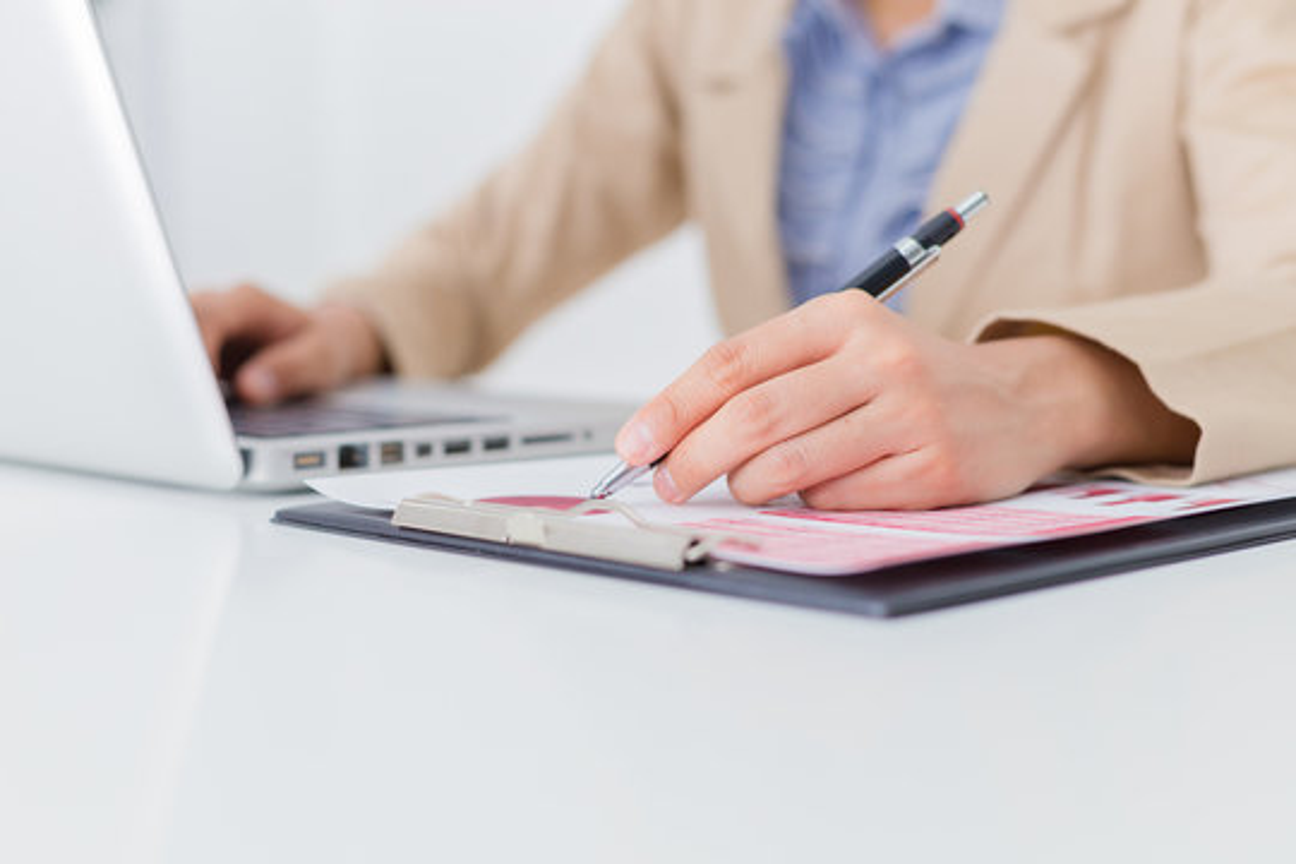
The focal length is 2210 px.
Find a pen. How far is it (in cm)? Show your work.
Location: (870, 284)
Endpoints: (591, 495), (985, 193)
Span in pixels = √((985 − 591)² + (495 − 193)²) = 496 px
True span ≈ 14.7 cm
Distance from the camera = focal length × true span ÷ span in pixels = 2210 × 14.7 ÷ 496 = 65.5 cm
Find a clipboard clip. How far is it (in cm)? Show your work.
Location: (560, 531)
Endpoints: (397, 510), (728, 538)
Span in pixels = √((728 − 397)² + (538 − 510)²) = 332 px
True span ≈ 8.3 cm
Distance from the camera = focal length × true span ÷ span in pixels = 2210 × 8.3 ÷ 332 = 55.2 cm
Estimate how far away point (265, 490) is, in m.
0.693
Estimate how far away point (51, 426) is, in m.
0.710
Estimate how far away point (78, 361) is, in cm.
66.8
